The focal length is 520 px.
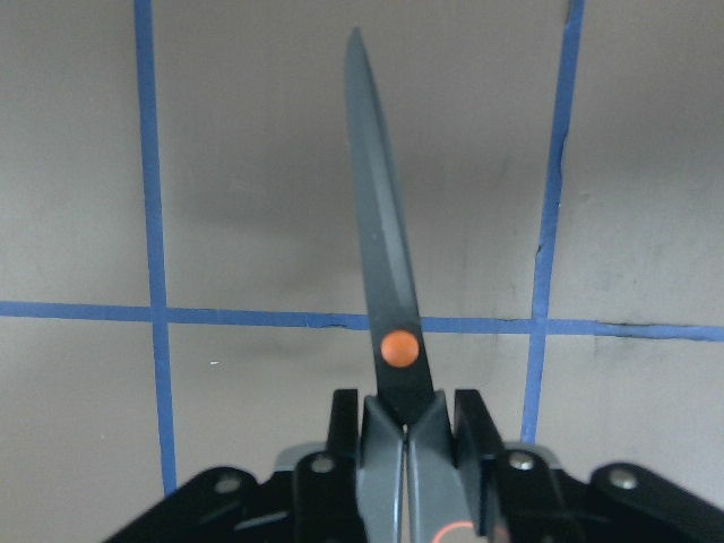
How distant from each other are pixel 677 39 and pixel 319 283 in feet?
0.835

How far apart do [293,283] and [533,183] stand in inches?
6.29

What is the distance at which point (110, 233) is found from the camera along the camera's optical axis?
32.7 centimetres

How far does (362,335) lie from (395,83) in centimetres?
15.6

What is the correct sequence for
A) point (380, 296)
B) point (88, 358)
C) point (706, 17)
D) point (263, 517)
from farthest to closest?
point (88, 358)
point (706, 17)
point (380, 296)
point (263, 517)

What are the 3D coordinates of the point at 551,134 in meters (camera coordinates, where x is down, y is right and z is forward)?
(-0.081, 0.110, 0.312)

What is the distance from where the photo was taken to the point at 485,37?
0.988 feet

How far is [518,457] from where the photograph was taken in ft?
0.383

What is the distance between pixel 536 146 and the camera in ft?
1.028

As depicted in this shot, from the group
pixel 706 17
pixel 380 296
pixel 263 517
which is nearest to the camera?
pixel 263 517

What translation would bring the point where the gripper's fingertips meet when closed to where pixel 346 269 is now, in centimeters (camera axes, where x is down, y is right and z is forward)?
(-5.9, -2.5, 16.8)

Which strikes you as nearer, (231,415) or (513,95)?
(513,95)

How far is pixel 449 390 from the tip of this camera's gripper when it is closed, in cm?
18.4

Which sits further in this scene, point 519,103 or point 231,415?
point 231,415

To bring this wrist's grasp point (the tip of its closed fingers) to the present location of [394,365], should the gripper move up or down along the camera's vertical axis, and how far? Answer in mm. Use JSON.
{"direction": "up", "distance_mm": 32}

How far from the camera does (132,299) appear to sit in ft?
1.096

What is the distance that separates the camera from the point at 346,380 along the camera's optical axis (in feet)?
1.118

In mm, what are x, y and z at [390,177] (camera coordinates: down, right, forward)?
(-25, 6, 138)

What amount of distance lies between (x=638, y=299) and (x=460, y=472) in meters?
0.237

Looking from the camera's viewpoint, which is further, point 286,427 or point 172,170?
point 286,427

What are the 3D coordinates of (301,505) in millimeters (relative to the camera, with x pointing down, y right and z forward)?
(44, -12, 98)

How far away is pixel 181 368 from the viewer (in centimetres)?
33.9

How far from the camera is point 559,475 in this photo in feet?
0.389

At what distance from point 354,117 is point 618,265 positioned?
0.252 m

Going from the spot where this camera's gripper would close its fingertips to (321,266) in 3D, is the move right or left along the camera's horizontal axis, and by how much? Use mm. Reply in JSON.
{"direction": "left", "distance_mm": 40}

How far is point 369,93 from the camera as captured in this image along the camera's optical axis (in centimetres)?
13.3

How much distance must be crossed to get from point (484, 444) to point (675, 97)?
27.8cm
